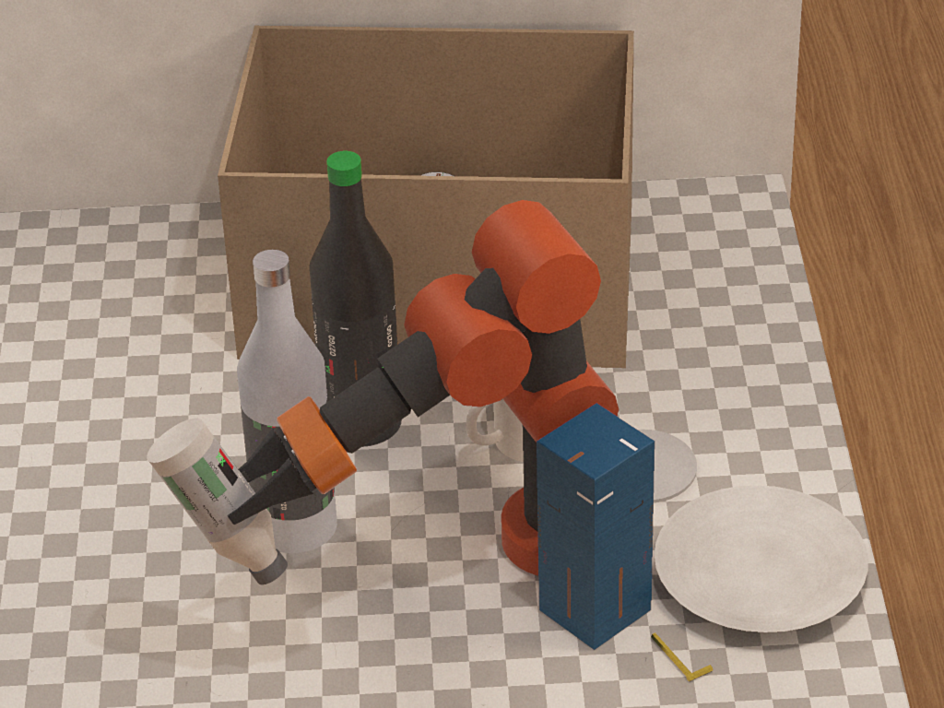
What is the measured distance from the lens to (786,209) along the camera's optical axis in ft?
9.138

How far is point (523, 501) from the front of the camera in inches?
94.24

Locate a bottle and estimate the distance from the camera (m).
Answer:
[351, 286], 2.393 m

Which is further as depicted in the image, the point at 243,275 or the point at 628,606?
the point at 243,275

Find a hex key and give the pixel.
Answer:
(678, 663)

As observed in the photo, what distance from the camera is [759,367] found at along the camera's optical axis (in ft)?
8.486

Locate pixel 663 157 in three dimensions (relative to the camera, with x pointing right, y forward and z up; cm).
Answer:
(20.1, 281.6, 20.7)

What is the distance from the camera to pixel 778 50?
8.985ft

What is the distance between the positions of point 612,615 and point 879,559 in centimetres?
110.1

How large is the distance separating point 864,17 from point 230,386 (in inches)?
78.73

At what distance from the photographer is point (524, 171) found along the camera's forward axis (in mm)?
2763

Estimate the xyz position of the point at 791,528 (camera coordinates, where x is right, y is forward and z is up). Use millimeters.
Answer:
(286, 2397, -157)

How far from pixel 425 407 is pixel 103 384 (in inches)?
20.26

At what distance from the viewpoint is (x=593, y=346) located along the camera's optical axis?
2.576 m

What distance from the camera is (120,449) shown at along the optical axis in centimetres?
251.8

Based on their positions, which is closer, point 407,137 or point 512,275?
point 512,275

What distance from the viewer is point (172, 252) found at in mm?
2757

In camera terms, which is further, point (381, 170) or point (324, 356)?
point (381, 170)

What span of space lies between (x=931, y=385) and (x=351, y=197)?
1.427m
